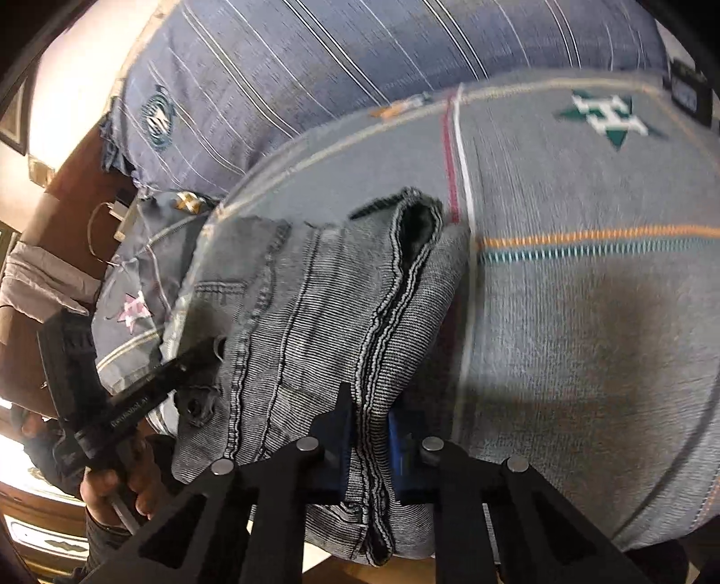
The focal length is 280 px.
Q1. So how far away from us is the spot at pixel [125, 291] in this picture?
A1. 0.410 meters

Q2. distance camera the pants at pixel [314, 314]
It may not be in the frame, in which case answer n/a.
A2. 0.138 meters

